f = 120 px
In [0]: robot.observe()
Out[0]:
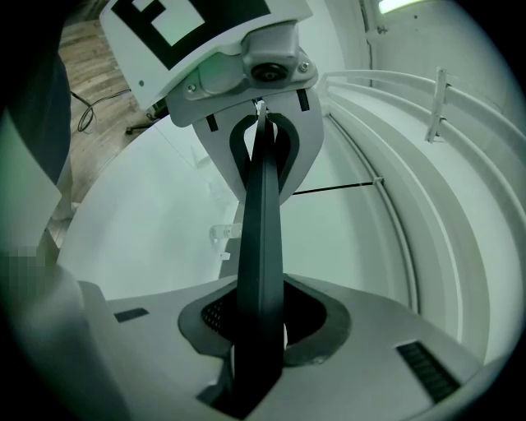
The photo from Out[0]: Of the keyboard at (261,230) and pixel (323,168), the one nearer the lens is the keyboard at (261,230).
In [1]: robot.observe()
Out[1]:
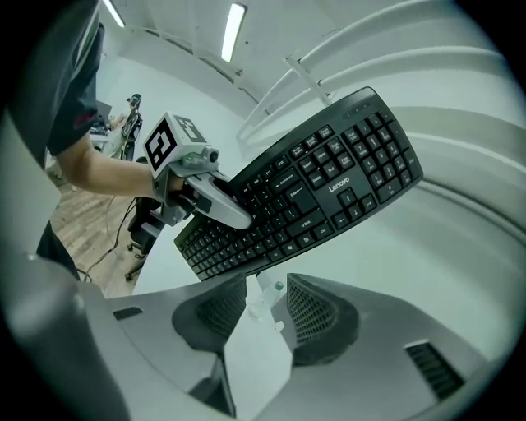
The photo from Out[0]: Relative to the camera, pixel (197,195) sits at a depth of 18.3 in.
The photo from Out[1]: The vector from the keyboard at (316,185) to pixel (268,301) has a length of 18.2 in.
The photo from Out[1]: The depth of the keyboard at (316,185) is 5.4 in.
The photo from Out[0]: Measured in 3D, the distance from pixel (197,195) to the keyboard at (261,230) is 18.7 in.
